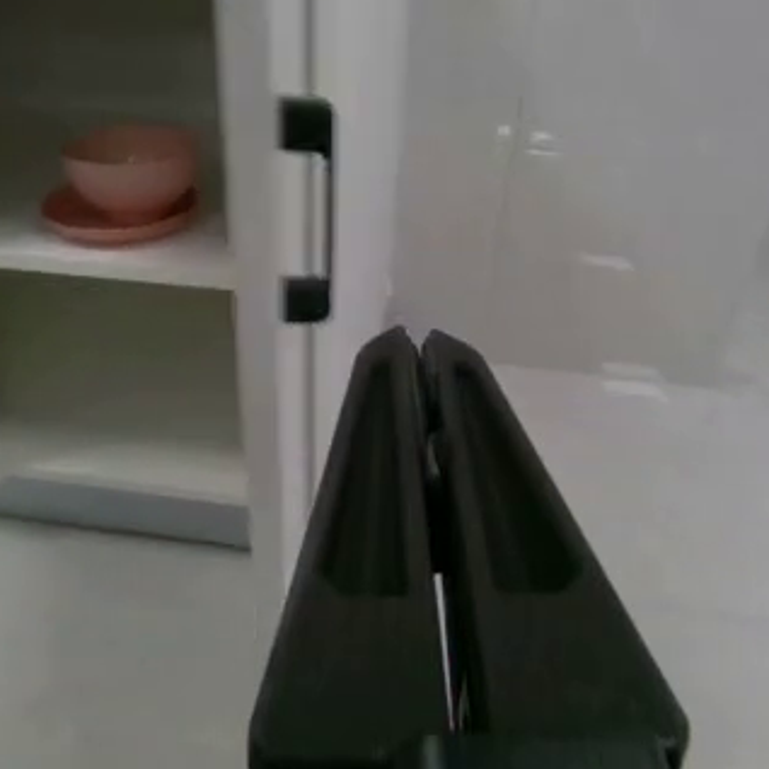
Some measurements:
Is a gripper opening of 5 centimeters wide enough to fit around the pink bowl at <131, 168>?
(A) No
(B) Yes
A
Considering only horizontal position, should the pink bowl at <131, 168> be moved right or left to be centred in the frame?
(A) right
(B) left
A
